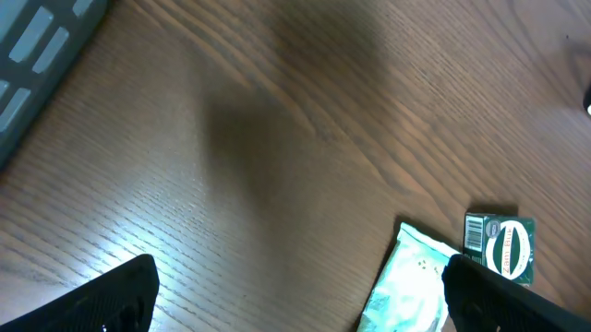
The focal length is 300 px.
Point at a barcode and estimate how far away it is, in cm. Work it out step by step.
Position in the image: (473, 239)
Edge pixels: (473, 249), (474, 217)
Span in the image = sqrt((474 - 473)^2 + (249 - 217)^2) = 32 px
Real span ≈ 2.9 cm
Distance = focal length * real span / span in the image = 300 * 2.9 / 32 = 27.2 cm
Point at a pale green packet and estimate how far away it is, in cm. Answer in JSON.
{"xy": [407, 305], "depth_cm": 24.0}
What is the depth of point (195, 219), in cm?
22.1
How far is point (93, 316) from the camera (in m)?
0.07
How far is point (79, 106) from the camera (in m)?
0.20
